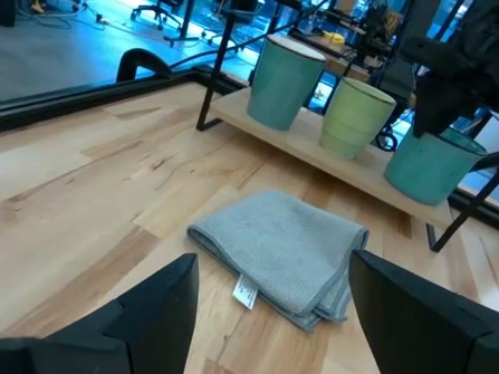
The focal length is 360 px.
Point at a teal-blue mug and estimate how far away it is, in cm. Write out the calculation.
Location: (291, 65)
Opposite edges: (256, 73), (308, 94)
Size in pixels = sqrt((308 - 256)^2 + (94 - 73)^2) = 56 px
True size ≈ 8.6 cm
Distance from the camera = focal length * true size / size in pixels = 360 * 8.6 / 56 = 55.3 cm
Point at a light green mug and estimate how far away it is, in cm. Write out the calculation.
Location: (361, 107)
Opposite edges: (328, 107), (378, 132)
Size in pixels = sqrt((378 - 328)^2 + (132 - 107)^2) = 56 px
True size ≈ 8.3 cm
Distance from the camera = focal length * true size / size in pixels = 360 * 8.3 / 56 = 53.4 cm
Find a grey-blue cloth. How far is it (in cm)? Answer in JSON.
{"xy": [278, 240], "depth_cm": 38.4}
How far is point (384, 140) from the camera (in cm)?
69.5
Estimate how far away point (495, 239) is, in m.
0.633
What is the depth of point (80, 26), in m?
3.663
